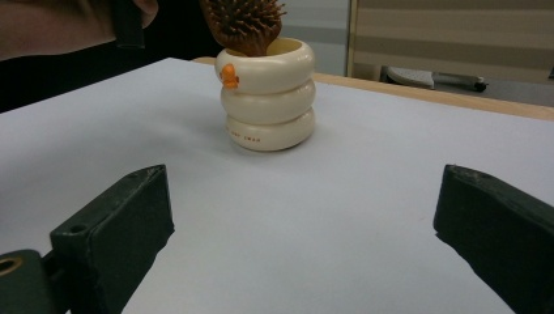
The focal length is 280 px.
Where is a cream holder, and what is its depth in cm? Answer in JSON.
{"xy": [268, 89], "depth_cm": 26.4}
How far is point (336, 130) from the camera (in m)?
0.340
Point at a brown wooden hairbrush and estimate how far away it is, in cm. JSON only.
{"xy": [243, 21], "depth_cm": 28.0}
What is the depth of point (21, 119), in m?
0.419
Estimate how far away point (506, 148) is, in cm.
28.8
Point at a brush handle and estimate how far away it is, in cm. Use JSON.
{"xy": [126, 18], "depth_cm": 26.7}
